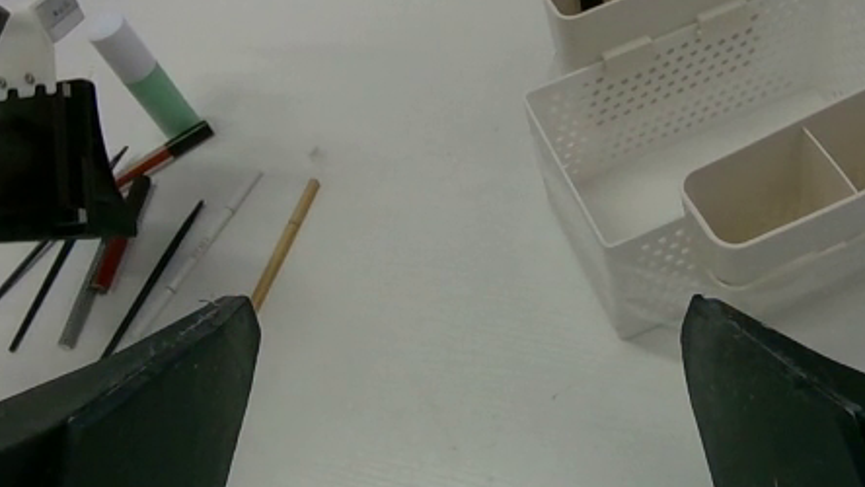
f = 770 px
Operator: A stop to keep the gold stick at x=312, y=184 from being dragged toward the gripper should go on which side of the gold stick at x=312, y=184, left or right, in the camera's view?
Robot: Right.
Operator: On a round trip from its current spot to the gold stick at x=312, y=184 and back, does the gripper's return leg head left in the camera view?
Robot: No.
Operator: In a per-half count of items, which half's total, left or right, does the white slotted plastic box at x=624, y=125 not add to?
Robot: Left.
